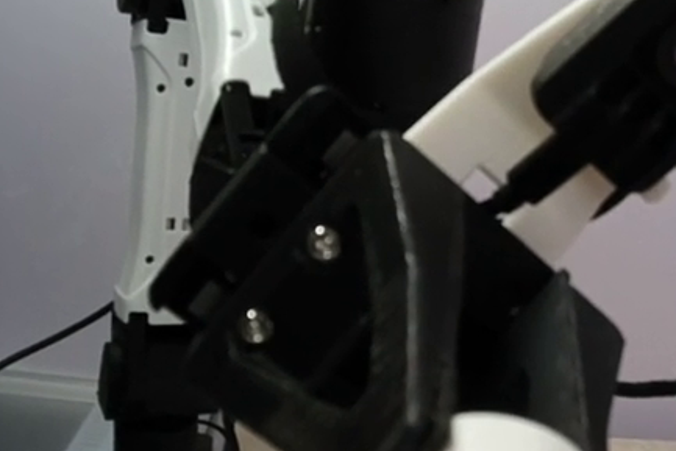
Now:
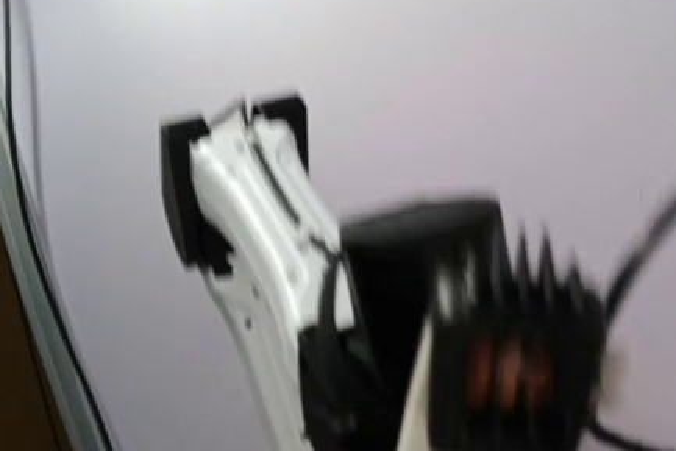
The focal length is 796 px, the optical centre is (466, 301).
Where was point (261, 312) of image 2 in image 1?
[180, 79]
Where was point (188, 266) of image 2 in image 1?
[122, 11]
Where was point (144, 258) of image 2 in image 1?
[75, 0]
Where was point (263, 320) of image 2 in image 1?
[177, 88]
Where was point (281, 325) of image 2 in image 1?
[206, 78]
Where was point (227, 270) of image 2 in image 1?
[160, 30]
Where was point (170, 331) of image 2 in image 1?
[71, 85]
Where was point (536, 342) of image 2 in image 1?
moved
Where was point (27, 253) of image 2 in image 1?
out of view
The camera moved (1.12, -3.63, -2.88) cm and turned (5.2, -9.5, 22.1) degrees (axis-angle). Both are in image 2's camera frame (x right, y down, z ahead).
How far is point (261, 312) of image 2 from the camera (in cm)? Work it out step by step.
Match in image 1: (180, 79)
Lens distortion: too large to triangulate
Depth: about 52.0 cm
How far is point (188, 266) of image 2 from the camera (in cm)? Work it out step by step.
Match in image 1: (122, 11)
Lens distortion: too large to triangulate
Depth: about 52.2 cm
